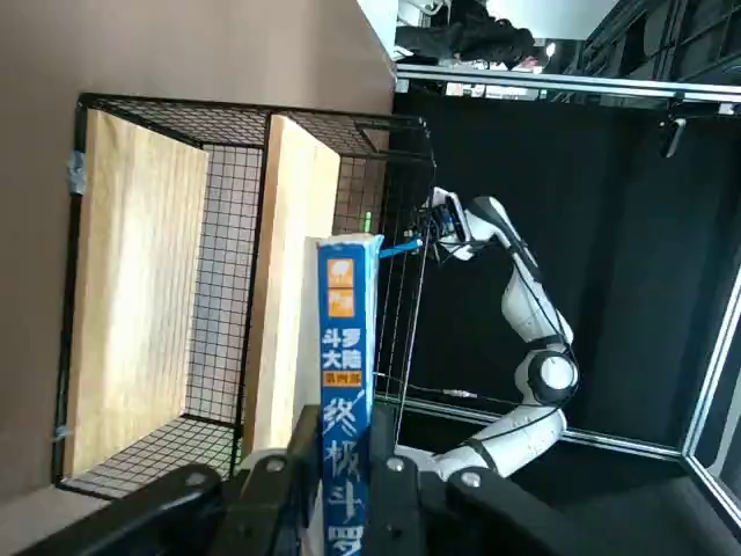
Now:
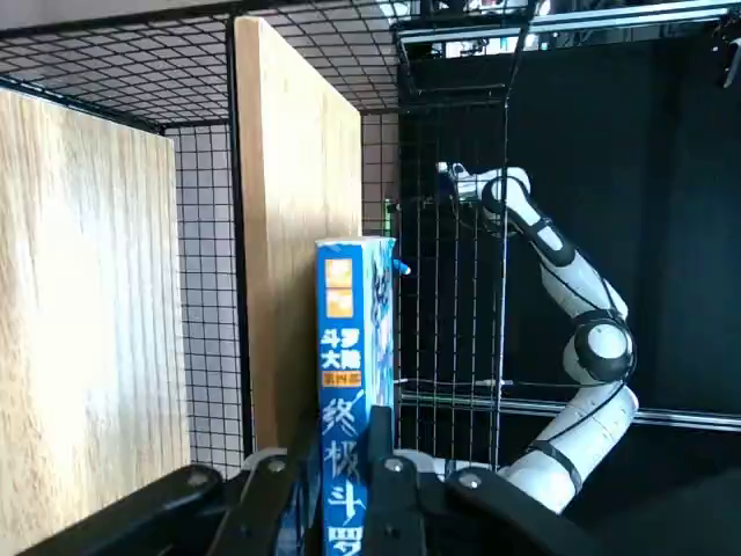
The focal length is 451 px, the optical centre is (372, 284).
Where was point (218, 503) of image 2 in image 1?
on the gripper
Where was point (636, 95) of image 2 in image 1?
[597, 152]
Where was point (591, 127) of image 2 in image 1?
[556, 174]
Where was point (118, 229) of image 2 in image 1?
[167, 211]
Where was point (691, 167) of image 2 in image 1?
[636, 221]
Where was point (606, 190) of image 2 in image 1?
[562, 231]
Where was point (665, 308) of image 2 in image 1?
[601, 341]
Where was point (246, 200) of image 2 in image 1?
[264, 209]
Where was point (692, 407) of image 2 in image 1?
[616, 432]
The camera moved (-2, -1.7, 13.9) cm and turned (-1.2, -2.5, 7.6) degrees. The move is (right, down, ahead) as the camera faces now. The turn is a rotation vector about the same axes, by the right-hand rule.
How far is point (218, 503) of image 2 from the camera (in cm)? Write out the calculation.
Same point in image 1: it moves with the camera, so can't triangulate
Estimated depth ≈ 10.0 cm
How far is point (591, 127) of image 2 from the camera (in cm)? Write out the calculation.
Same point in image 1: (556, 174)
Lens distortion: small
Corrected for the turn = (556, 174) rotated by (1.2, 2.5, -7.6) degrees = (563, 137)
Parallax in x = 563 - 591 = -28 px
Pixels from centre = 563 - 372 = 191 px
Depth = (focal length * move right - pixels from centre * move ahead) / parallax = (451 * (-2) - 191 * 13.9) / (-28) = (-902 - 2654.9) / (-28) = -3556.9 / (-28) = 127.0 cm
